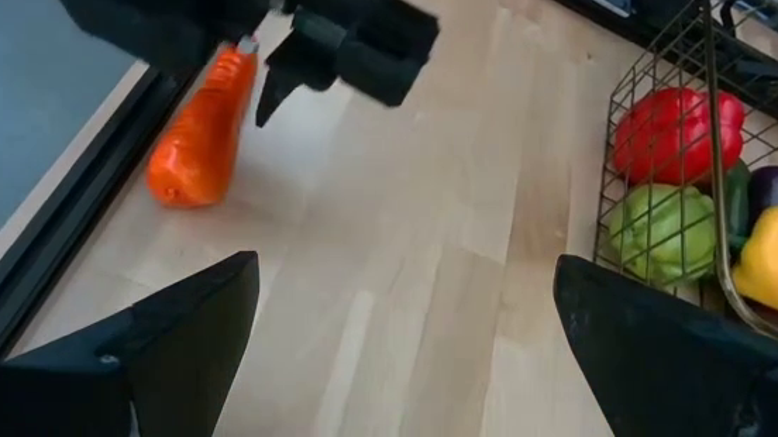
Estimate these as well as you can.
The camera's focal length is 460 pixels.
Q1. To centre the green vegetable near 660,248 by trimming the frame, which side should I trim, right or left?
A1. left

Q2. Turn the image a quarter turn anticlockwise: which of the green vegetable near 660,248 or the red pepper near 660,147 is then nearer the left-hand edge?
A2. the red pepper

Q3. If I rotate the picture 270 degrees clockwise, is the gripper above or below the red pepper near 660,147?
A3. below

Q4. If this photo were flipped upside down, would the red pepper near 660,147 appear below the yellow pepper near 775,269?
A4. yes

Q5. To get closer to the orange carrot near 192,157, which way should the gripper slide sideways in the camera's view, left or right?
A5. left

Q6. Which side of the orange carrot near 192,157 do I nudge, right or left, so it ends up farther from the middle of the image?
A6. right

